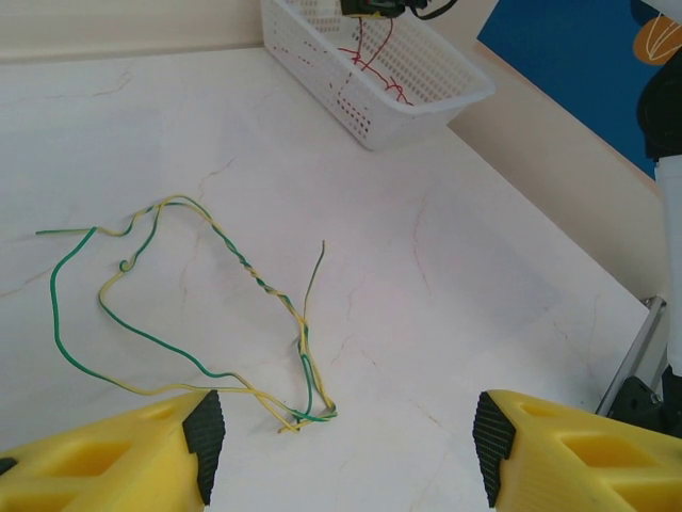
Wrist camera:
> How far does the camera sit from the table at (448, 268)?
Approx. 51.9 cm.
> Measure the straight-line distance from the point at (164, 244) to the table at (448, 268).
Approx. 32.5 cm.
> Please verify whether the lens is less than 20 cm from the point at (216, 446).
Yes.
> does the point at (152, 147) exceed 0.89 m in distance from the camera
No.
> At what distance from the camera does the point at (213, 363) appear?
Approx. 34.9 cm.
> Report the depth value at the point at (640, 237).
Approx. 63.7 cm.
